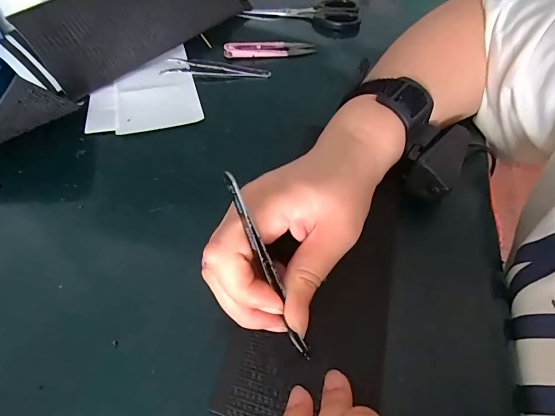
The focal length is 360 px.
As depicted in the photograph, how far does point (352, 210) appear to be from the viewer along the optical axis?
0.202 meters

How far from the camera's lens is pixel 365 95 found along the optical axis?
0.832ft

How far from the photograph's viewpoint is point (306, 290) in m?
0.191

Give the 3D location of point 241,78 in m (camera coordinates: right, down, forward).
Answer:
(-0.038, -0.137, 0.376)

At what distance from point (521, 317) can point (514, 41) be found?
0.629 ft

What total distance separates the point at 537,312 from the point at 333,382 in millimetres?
131

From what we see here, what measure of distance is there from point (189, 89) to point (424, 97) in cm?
22.2

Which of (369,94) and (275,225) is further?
(369,94)

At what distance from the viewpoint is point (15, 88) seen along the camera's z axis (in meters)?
0.257

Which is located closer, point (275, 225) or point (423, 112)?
point (275, 225)

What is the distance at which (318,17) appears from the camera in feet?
1.453

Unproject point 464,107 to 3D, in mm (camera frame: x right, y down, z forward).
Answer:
(154, -83, 294)

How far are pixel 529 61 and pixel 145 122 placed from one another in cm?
30.5

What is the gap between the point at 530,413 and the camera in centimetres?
20.4

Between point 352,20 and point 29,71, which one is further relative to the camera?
point 352,20

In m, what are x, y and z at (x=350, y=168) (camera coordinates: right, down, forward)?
(0.043, -0.023, 0.210)

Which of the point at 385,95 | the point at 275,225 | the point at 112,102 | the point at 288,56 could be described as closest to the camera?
the point at 275,225

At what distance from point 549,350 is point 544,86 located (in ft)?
0.568

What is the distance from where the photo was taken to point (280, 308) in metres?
0.182

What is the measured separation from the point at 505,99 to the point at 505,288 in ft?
0.466

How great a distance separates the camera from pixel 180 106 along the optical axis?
33.7 centimetres

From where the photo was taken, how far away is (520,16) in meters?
0.257

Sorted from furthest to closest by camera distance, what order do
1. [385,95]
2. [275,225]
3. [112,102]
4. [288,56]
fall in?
1. [288,56]
2. [112,102]
3. [385,95]
4. [275,225]
